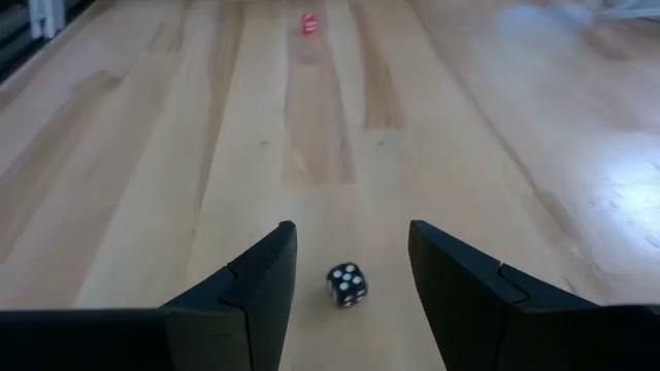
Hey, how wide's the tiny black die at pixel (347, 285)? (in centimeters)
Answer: 1.5 cm
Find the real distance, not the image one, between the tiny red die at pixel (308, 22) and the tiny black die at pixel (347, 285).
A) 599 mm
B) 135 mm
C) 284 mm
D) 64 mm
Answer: C
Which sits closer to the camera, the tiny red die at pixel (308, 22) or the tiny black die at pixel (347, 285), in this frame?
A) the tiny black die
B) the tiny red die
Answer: A
